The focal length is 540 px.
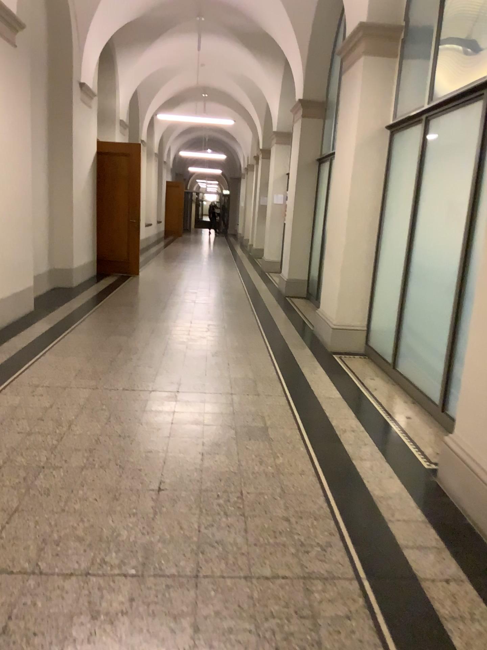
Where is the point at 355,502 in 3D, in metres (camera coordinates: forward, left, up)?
(2.58, -0.54, -0.89)

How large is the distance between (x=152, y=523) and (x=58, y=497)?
19.0 inches

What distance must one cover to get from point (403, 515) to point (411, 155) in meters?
3.05

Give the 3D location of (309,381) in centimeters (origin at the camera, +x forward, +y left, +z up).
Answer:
(445, -55, -52)

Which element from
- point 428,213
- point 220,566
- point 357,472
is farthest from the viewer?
point 428,213

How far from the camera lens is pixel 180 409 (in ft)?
12.0

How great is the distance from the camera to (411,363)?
4.38m

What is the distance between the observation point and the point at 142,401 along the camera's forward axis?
3.73 metres

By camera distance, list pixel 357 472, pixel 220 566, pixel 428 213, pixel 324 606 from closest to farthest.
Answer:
pixel 324 606 < pixel 220 566 < pixel 357 472 < pixel 428 213

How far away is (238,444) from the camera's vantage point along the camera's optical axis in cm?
316

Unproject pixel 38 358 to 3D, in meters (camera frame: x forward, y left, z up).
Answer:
(4.50, 1.71, -0.34)

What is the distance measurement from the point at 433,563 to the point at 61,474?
5.76 feet

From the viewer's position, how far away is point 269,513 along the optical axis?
8.06 ft

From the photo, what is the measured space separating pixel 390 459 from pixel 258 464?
783 mm

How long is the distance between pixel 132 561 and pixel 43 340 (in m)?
3.33

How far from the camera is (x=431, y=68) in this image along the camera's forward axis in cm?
408

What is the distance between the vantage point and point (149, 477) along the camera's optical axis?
270 centimetres

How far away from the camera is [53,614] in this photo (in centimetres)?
177

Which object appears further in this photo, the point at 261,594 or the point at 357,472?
the point at 357,472

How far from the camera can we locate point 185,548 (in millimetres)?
2160

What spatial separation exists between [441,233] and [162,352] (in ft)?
8.46
